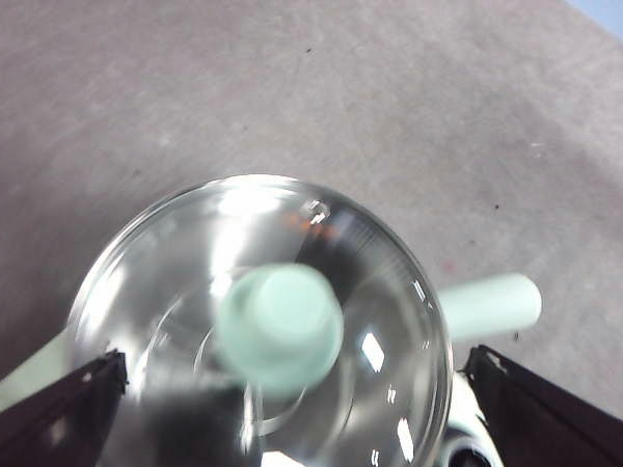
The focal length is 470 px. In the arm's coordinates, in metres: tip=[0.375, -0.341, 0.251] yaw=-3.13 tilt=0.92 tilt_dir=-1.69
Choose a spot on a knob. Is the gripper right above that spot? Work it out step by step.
Knob: pixel (279, 327)
Going straight down, the gripper lands at: (262, 435)
Offset right in the image ≈ -0.003 m
Offset up in the image ≈ 0.020 m
Image right, in the arm's axes = (cos(yaw), sin(yaw)) = (cos(-3.13), sin(-3.13)) = (-1.000, -0.012)
Image up, in the arm's axes = (-sin(yaw), cos(yaw)) = (0.012, -1.000)
Move = offset right × image right + offset up × image up = -0.003 × (-1.000, -0.012) + 0.020 × (0.012, -1.000) = (0.003, -0.020) m
New position = tip + move = (0.375, -0.341) + (0.003, -0.020) = (0.378, -0.361) m
Length of the move = √(0.003² + (-0.020)²) = 0.02022 m
Lined up (within 0.02 m)? 0.02022 ≥ 0.02, so no
